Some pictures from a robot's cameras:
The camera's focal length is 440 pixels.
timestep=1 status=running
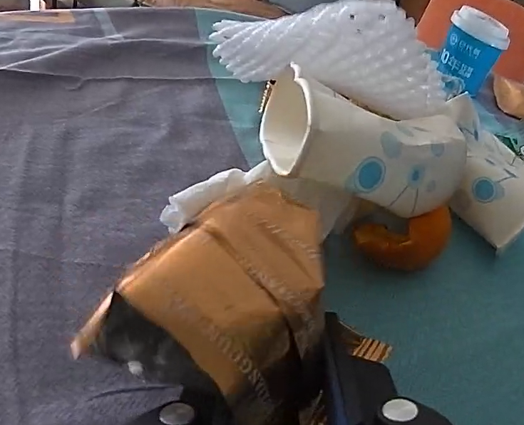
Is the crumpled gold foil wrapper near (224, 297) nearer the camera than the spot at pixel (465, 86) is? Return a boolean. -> true
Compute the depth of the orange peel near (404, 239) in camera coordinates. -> 15.8 centimeters
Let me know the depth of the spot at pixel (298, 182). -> 13.4 centimeters
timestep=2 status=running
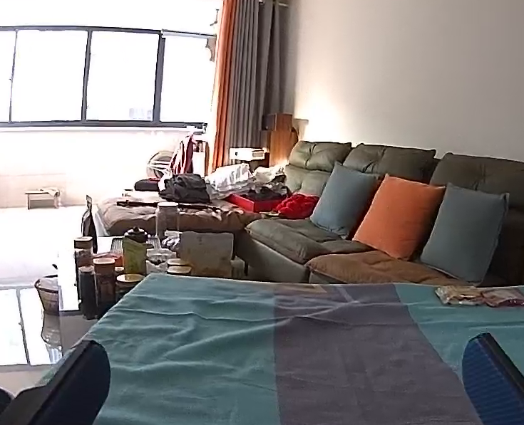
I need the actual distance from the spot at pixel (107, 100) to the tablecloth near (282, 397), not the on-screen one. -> 526.5 centimeters
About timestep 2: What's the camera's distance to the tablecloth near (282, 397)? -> 32.8 centimeters
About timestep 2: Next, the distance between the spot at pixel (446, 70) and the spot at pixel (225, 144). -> 222.8 centimeters
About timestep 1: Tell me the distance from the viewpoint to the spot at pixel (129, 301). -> 8.1 centimeters
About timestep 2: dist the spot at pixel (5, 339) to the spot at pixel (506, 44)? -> 292.8 centimeters
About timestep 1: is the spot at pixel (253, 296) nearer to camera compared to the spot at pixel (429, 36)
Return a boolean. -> true
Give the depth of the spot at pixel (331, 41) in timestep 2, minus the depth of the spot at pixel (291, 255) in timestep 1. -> 339.3 centimeters
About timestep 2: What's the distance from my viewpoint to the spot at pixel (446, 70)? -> 237.0 centimeters
